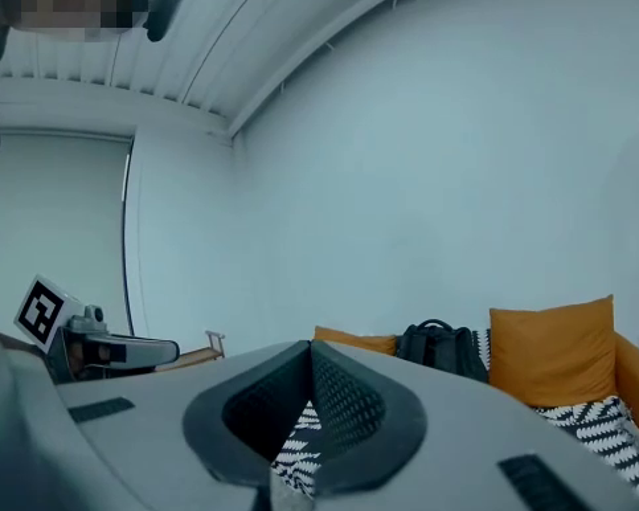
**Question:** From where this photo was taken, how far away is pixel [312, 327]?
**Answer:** 1.40 m

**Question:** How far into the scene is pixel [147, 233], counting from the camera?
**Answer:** 1.22 m

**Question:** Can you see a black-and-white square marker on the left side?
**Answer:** Yes, there is one.

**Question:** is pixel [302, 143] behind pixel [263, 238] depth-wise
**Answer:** no

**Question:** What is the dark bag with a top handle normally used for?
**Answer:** Carrying personal belongings

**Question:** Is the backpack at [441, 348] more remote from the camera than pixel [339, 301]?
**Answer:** no

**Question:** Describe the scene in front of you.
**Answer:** I'm looking at a room with a large plain pale wall and a white ribbed ceiling. Orange cushions, a dark bag and black-and-white patterned fabric are on the right, beyond my gripper's dark fingers. On the left there is a device carrying a black-and-white square marker.

